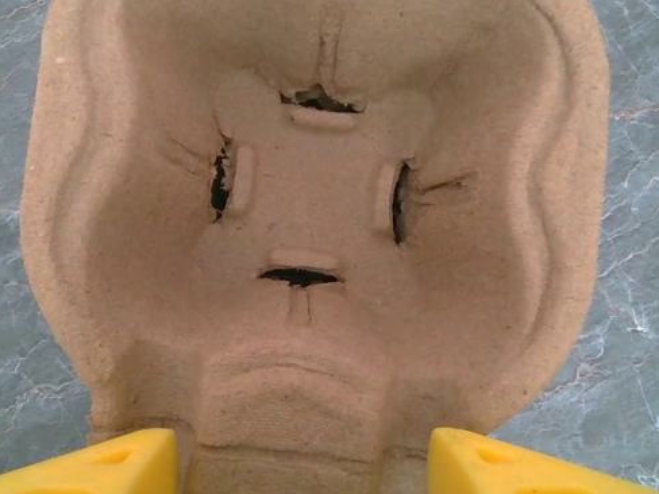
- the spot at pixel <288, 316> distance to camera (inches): 4.6
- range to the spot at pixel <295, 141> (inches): 5.5
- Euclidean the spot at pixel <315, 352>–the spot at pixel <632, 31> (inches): 7.7
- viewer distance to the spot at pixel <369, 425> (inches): 4.0
